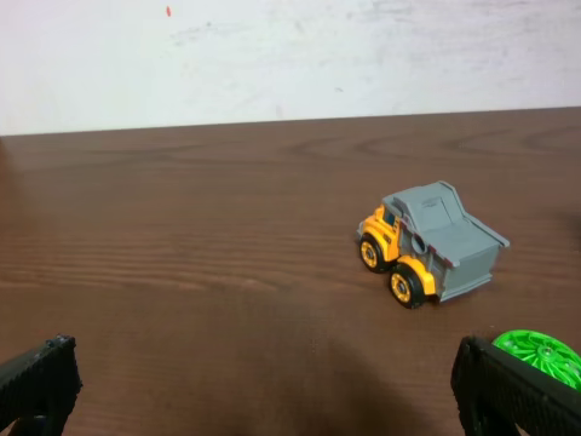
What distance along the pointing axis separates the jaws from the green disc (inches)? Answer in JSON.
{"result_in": 4.1}

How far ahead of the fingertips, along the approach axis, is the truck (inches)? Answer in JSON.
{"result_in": 6.3}

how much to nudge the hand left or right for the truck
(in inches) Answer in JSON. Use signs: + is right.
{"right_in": 4.5}

